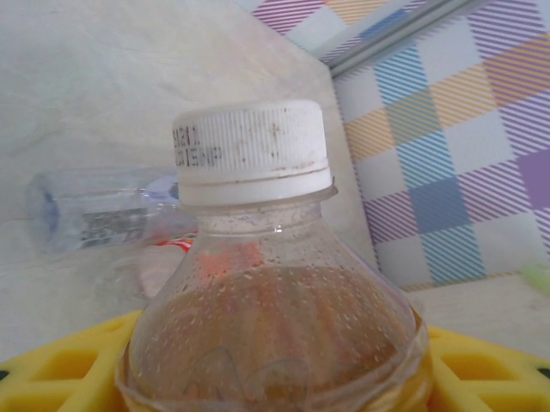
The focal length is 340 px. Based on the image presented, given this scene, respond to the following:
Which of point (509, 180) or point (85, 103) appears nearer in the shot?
point (85, 103)

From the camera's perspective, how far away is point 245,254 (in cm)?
6.6

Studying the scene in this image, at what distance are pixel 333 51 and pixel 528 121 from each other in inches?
14.40

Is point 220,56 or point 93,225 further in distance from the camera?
point 220,56

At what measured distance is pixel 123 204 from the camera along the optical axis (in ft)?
0.709

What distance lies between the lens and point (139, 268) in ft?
0.882

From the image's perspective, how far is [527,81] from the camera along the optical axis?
0.529m

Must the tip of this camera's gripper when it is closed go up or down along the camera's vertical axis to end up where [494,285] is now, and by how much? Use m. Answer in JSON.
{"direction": "down", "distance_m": 0.064}

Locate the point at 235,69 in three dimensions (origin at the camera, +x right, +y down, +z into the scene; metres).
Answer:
(-0.045, -0.180, 0.442)

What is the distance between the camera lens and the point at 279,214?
6.7 cm

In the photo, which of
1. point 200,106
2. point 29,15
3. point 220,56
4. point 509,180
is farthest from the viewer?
point 509,180

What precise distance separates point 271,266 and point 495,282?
0.472 m

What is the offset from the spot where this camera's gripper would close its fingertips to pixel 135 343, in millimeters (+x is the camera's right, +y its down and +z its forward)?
(-30, -6, -21)

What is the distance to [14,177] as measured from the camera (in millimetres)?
219

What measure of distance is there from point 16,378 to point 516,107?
0.677 m

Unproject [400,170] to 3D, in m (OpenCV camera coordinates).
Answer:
(0.252, -0.071, 0.652)

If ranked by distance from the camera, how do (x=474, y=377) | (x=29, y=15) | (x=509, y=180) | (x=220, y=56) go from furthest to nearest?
(x=509, y=180)
(x=220, y=56)
(x=29, y=15)
(x=474, y=377)

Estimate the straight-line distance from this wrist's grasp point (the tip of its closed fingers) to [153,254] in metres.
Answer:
0.213

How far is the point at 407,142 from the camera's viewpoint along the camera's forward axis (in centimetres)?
64.4

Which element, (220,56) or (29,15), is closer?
(29,15)

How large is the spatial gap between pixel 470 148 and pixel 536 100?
111mm

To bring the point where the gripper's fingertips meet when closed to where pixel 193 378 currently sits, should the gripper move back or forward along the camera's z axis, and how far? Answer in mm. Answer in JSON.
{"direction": "back", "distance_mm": 35}

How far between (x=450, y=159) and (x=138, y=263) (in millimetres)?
552

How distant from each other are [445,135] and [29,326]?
2.111 feet

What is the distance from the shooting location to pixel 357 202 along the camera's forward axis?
0.626 m

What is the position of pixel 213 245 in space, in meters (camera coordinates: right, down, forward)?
(-0.012, 0.008, 0.071)

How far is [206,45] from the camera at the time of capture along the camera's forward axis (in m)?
0.408
